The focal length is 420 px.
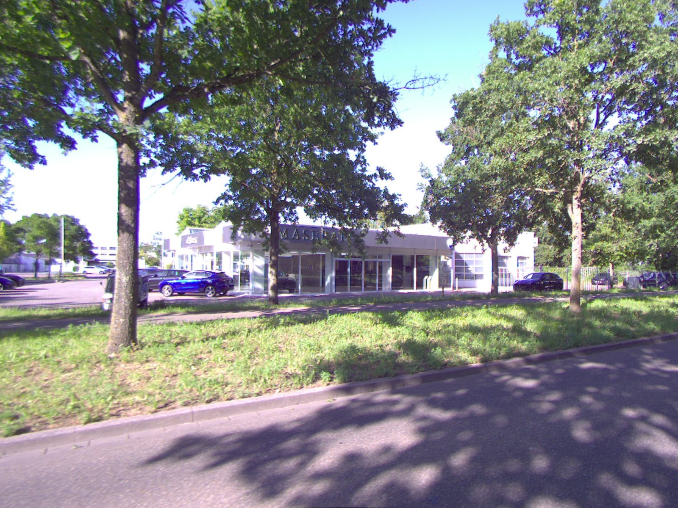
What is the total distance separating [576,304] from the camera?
39.8ft

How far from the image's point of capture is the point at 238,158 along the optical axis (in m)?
13.9

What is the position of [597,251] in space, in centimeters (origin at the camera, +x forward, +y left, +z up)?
(2839, -1793, 16)

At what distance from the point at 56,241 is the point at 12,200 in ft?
20.4

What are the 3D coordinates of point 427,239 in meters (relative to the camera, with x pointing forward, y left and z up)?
(35.01, -7.48, 1.19)

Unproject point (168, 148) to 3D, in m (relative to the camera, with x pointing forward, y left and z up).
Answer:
(12.64, 5.08, 3.04)

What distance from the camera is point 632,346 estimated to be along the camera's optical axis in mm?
7795

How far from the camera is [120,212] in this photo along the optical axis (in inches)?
257

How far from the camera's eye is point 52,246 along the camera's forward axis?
5884 cm

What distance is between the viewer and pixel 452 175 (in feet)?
69.1

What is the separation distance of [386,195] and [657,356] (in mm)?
11296

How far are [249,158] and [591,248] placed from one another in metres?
25.3

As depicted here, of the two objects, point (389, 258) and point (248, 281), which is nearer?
point (248, 281)

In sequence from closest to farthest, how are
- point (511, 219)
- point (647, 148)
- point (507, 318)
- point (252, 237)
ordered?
point (507, 318) → point (647, 148) → point (511, 219) → point (252, 237)

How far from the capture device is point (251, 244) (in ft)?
91.9

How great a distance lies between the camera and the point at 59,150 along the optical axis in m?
10.7

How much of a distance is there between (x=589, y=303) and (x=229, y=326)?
11.4 m

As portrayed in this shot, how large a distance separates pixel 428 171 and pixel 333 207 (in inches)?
234

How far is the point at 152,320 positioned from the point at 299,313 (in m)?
3.46

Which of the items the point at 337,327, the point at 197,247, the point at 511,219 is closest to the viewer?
the point at 337,327

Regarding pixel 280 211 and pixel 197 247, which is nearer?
pixel 280 211

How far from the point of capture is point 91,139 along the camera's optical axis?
6701mm

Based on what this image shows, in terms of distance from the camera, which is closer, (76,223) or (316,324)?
(316,324)
